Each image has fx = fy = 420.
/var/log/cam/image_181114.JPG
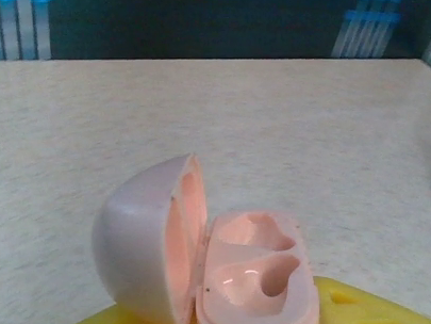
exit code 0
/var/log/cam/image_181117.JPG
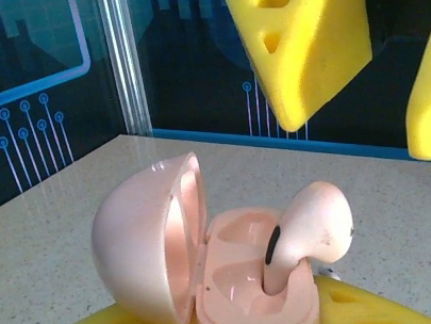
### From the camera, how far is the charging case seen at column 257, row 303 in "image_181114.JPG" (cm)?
7.0 cm

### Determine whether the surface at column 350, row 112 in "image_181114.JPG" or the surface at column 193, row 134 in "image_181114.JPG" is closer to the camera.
the surface at column 193, row 134 in "image_181114.JPG"

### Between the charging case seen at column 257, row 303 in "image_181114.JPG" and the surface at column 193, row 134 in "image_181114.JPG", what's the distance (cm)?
43.8 cm

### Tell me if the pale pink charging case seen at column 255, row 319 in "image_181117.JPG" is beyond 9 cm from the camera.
nope

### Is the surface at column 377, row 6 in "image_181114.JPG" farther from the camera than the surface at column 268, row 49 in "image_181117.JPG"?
yep

